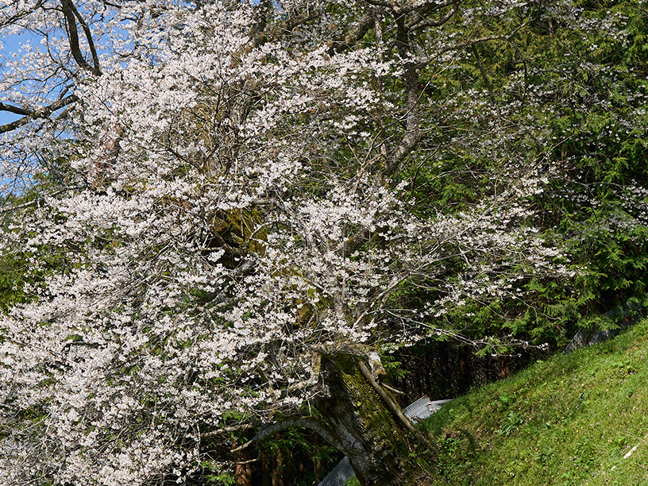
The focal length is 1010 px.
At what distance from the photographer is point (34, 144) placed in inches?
534

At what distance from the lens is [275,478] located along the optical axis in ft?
69.4

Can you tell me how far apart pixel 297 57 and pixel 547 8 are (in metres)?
5.27

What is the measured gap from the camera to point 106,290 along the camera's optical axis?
1097 centimetres

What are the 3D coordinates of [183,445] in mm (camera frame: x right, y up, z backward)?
(-1969, -2799, -14180)

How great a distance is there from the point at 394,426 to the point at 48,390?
4.09m

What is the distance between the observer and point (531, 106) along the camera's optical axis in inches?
626

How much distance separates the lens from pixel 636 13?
16900mm

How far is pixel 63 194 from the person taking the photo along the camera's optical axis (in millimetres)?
13635

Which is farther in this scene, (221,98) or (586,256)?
(586,256)

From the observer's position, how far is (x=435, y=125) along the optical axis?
14.2 m

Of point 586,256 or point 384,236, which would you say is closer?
point 384,236

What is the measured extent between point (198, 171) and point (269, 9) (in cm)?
314

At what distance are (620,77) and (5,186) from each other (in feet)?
32.8

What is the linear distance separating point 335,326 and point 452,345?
9.78m

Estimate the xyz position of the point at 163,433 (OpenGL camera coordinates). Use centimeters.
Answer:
(-177, -208, -1111)

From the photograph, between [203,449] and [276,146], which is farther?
[203,449]

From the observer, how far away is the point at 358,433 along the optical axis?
11936mm

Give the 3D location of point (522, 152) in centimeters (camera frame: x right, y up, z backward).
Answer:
(300, 140, -1586)

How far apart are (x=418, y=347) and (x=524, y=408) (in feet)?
23.0

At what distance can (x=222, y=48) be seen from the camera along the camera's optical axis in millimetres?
11469
